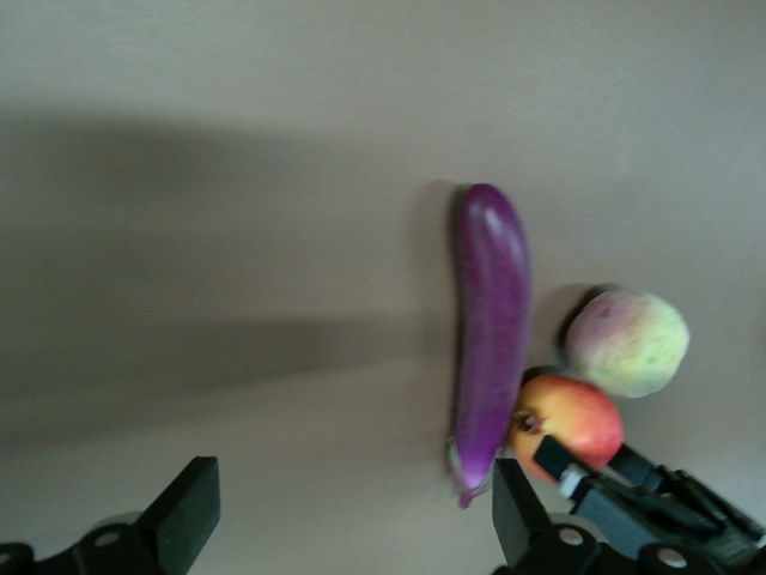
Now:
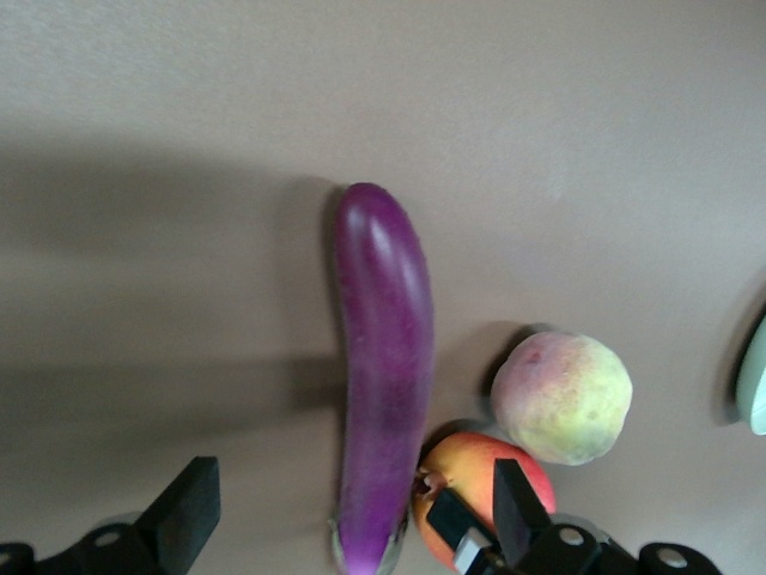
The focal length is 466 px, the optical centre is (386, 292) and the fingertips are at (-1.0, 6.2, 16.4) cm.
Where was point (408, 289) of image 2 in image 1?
[516, 261]
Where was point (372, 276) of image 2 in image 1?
[489, 252]
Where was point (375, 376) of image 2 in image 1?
[490, 326]
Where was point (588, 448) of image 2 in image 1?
[645, 385]
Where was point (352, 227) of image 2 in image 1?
[474, 217]
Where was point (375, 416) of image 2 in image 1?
[488, 356]
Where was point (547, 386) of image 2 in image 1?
[614, 336]
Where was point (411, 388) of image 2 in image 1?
[516, 335]
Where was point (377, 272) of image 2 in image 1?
[493, 249]
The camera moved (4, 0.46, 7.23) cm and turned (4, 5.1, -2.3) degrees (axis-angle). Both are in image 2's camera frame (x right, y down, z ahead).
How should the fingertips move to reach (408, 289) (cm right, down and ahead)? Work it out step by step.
In image 1: (516, 261)
Lens distortion: small
Corrected for the turn = (516, 261) rotated by (-4, -5.1, 2.3) degrees = (473, 298)
Disparity in x = 473 − 408 = 65 px
Pixels from centre = 473 − 386 = 87 px
Depth = (focal length × move right − pixels from centre × move ahead) / disparity = (466 × 4 − 87 × 7.23) / 65 = (1864 − 629.01) / 65 = 1234.99 / 65 = 19.0 cm
Right of the camera = (x − centre x) × depth / focal length = (408 − 386) × 19.0 / 466 = 0.9 cm
Down from the camera = (y − centre y) × depth / focal length = (289 − 292) × 19.0 / 466 = -0.1 cm
Offset = (right, down, depth) − fingertips = (0.9, -0.1, 19.0) − (-1.0, 6.2, 16.4) = (1.9, -6.3, 2.6) cm
If I closed now, would that point be between the fingertips? no
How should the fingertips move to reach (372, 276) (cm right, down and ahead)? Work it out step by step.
In image 1: (489, 252)
Lens distortion: small
Corrected for the turn = (489, 252) rotated by (-4, -5.1, 2.3) degrees = (447, 288)
Disparity in x = 447 − 372 = 75 px
Pixels from centre = 447 − 386 = 61 px
Depth = (focal length × move right − pixels from centre × move ahead) / disparity = (466 × 4 − 61 × 7.23) / 75 = (1864 − 441.03) / 75 = 1422.97 / 75 = 19.0 cm
Right of the camera = (x − centre x) × depth / focal length = (372 − 386) × 19.0 / 466 = -0.6 cm
Down from the camera = (y − centre y) × depth / focal length = (276 − 292) × 19.0 / 466 = -0.7 cm
Offset = (right, down, depth) − fingertips = (-0.6, -0.7, 19.0) − (-1.0, 6.2, 16.4) = (0.4, -6.9, 2.6) cm
If I closed now, would that point be between the fingertips? no
